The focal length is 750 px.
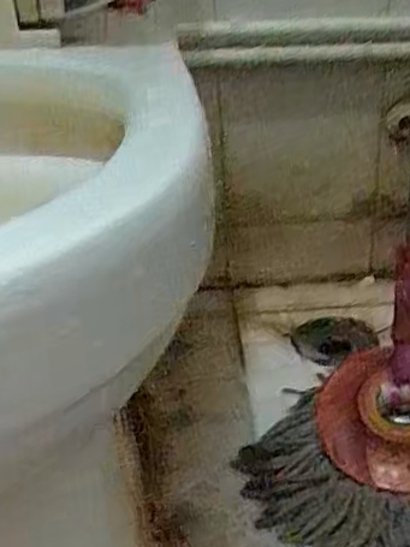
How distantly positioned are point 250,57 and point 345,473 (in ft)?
1.466

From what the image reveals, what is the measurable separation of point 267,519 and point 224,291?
0.387 meters

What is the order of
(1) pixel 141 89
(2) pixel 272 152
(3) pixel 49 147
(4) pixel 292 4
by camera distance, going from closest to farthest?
1. (1) pixel 141 89
2. (3) pixel 49 147
3. (4) pixel 292 4
4. (2) pixel 272 152

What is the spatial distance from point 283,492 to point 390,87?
47.2 centimetres

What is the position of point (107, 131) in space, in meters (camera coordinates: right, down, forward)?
(-0.076, -0.111, 0.609)

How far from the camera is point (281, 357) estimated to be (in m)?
0.898

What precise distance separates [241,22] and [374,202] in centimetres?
29.1

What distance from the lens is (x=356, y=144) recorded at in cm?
89.5

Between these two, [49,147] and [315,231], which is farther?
[315,231]

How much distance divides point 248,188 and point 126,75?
387mm

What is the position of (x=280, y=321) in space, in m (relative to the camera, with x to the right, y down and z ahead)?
(0.097, 0.061, 0.950)

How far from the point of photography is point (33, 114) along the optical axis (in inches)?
22.62

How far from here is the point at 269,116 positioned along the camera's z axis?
2.811 feet

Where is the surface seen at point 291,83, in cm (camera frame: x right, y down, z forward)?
(9.6, -20.7, 83.8)

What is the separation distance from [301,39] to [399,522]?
19.89 inches

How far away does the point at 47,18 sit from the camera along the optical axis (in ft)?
1.725

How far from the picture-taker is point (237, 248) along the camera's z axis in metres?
0.948

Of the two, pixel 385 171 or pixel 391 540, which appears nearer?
pixel 391 540

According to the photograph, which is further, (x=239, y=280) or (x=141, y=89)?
(x=239, y=280)

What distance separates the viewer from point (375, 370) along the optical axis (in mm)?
672

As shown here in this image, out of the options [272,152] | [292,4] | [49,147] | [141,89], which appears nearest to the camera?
[141,89]

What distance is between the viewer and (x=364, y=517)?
1.996ft

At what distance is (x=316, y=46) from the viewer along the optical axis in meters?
0.816
